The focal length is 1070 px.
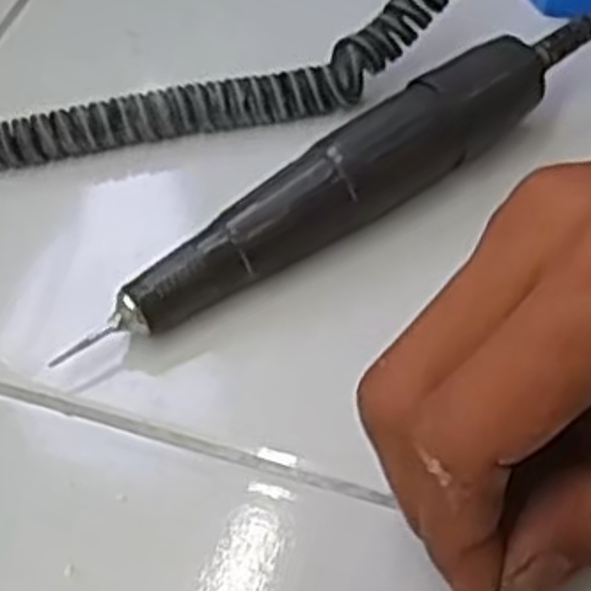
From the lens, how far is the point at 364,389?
9.56 inches

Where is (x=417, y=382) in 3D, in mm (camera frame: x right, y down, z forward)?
(26, 19, 228)

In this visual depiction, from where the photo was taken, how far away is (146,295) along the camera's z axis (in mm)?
298

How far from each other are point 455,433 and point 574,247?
1.71 inches

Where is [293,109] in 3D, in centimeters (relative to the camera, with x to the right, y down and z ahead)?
(-0.1, -6.0, 35.6)

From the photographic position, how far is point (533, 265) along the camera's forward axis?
0.22 meters

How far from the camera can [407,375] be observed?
231 millimetres

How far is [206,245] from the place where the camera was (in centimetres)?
30.1

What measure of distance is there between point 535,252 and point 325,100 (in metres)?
0.15

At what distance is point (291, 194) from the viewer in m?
0.31

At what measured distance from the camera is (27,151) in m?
0.35

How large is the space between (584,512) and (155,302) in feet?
0.43

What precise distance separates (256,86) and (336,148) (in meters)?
0.05

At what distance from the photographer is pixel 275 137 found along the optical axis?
36.1cm

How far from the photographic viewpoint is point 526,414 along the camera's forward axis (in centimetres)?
20.7

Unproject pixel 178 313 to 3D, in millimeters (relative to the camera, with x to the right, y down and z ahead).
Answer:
(-33, 5, 304)
